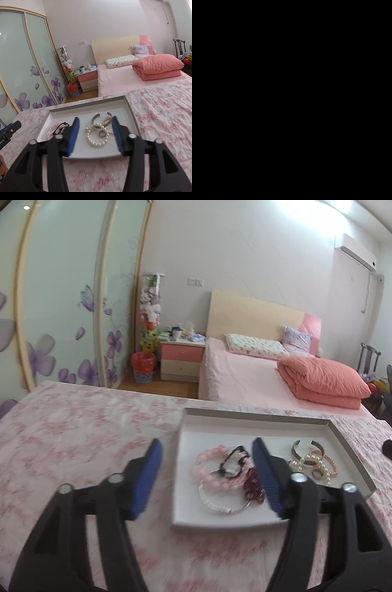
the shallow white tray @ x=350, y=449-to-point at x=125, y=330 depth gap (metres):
1.56
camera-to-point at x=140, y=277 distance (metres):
1.73
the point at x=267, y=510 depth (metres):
0.19
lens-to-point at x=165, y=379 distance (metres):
2.04
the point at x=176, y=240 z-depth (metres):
1.55
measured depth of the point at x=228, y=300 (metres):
1.86
